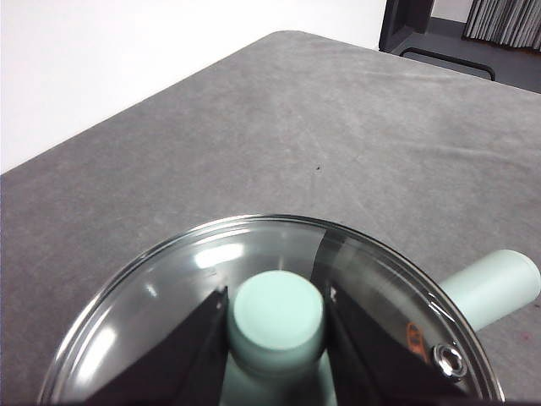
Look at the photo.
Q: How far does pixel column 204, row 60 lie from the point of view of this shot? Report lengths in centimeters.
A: Pixel column 204, row 60 sits about 64.8cm away.
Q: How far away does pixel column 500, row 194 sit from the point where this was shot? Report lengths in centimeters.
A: Looks like 43.7cm.
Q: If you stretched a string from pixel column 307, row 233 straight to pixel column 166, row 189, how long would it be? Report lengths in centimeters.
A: I get 26.6cm.
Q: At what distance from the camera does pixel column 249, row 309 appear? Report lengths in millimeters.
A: Pixel column 249, row 309 sits about 114mm away.
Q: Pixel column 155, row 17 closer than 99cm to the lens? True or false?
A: True.
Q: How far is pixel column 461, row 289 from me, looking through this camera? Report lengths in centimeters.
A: That's 20.3cm.
